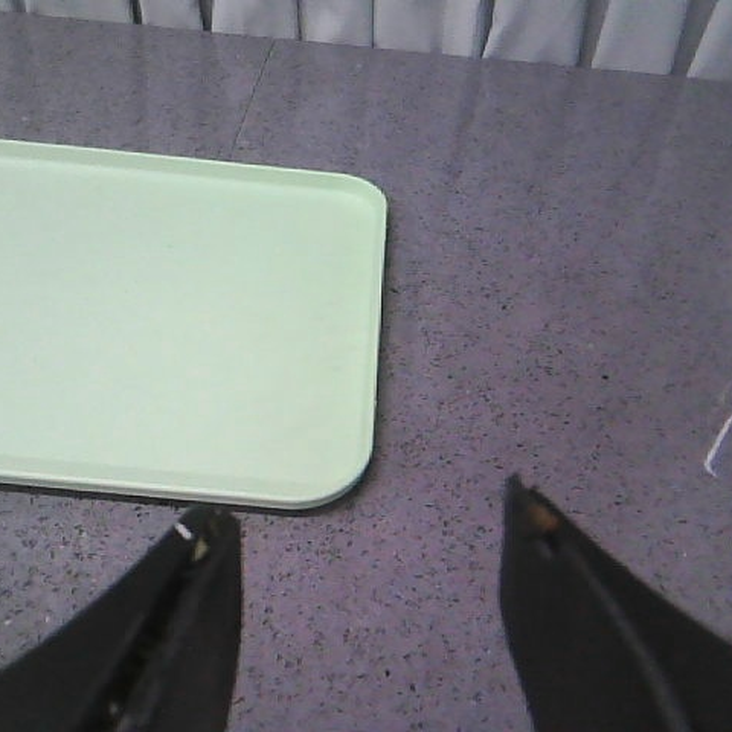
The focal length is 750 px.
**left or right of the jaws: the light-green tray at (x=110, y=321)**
left

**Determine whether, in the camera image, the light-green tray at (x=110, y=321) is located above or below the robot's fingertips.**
above

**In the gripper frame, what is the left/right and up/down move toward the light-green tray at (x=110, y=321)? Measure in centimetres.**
left: 13.3, down: 5.5

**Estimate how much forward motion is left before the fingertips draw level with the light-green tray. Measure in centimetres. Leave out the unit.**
27.9

